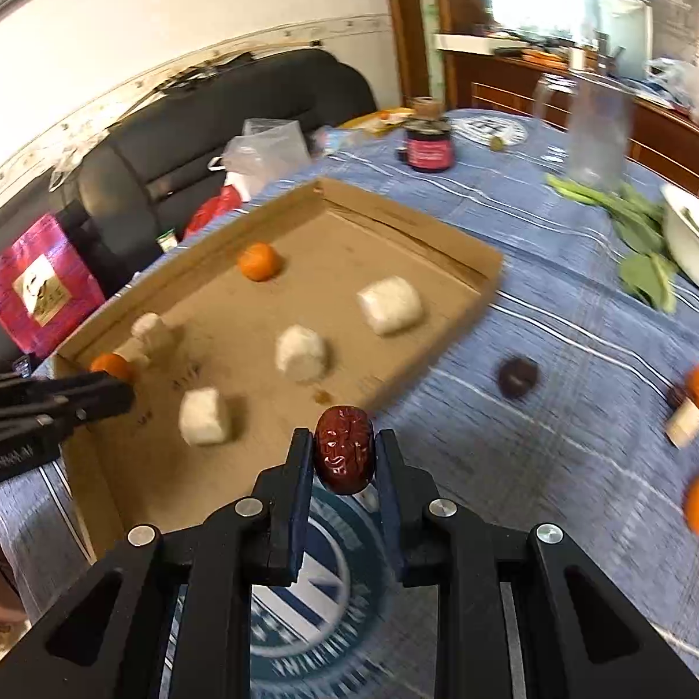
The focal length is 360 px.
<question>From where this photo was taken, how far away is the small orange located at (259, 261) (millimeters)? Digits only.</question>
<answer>268</answer>
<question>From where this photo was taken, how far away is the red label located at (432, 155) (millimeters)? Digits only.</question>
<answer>355</answer>
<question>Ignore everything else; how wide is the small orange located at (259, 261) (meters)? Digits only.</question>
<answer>0.031</answer>
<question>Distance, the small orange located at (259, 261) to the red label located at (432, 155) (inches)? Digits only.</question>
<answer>9.6</answer>
